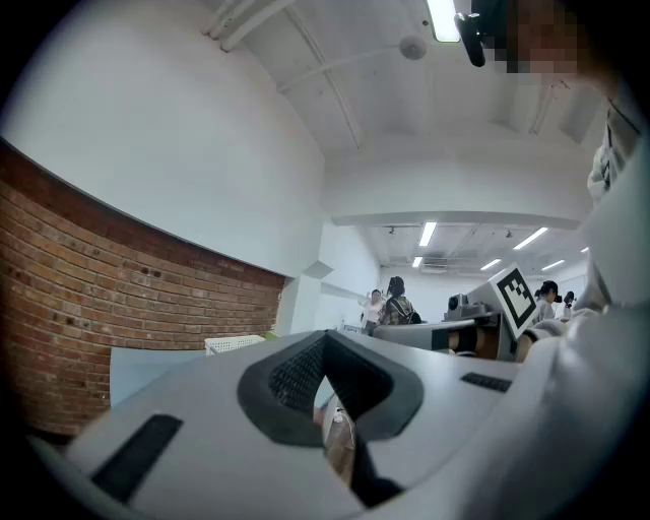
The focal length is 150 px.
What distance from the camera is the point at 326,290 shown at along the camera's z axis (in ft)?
8.158

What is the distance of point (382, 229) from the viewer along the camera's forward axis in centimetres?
359.2

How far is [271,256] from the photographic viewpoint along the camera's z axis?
3.955 feet

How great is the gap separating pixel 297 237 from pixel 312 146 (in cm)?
121.0

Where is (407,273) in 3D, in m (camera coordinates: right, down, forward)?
(3.307, 0.693, 5.624)

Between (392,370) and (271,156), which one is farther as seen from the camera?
(271,156)

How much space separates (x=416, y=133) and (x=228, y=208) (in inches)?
89.87

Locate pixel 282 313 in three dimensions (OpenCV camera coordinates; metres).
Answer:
(-0.410, 0.562, 1.424)

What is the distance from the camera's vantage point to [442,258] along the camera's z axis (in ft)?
15.159

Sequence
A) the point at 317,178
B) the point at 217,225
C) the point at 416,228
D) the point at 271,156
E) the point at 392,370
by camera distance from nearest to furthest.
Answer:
the point at 392,370 < the point at 217,225 < the point at 271,156 < the point at 317,178 < the point at 416,228

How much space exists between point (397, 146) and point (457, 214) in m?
1.110

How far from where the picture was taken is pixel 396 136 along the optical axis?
1590 millimetres

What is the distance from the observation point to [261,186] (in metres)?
1.073

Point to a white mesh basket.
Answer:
[236,344]

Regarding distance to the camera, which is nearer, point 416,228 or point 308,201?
point 308,201

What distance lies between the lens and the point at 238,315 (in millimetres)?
1065

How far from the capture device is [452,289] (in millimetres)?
4668

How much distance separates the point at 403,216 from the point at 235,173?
1.469m
